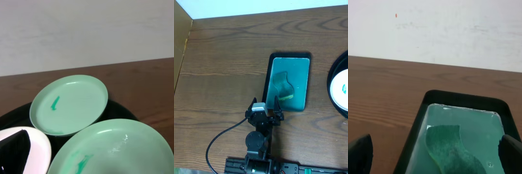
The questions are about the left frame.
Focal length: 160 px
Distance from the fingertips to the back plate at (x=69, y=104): 305 mm.
